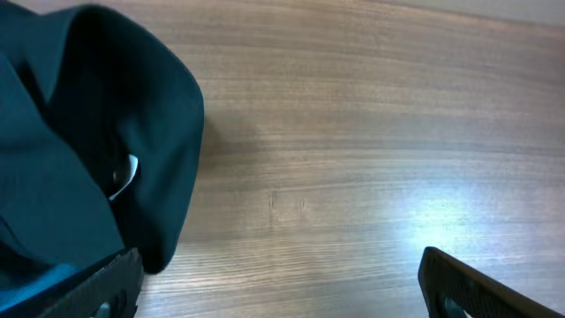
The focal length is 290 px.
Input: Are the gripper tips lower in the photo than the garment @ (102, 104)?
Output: yes
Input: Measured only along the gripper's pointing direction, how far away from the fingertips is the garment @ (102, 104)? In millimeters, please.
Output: 105
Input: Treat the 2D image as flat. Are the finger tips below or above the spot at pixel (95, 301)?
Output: above
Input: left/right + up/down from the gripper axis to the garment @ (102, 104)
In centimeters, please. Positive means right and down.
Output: (-11.3, -2.4)
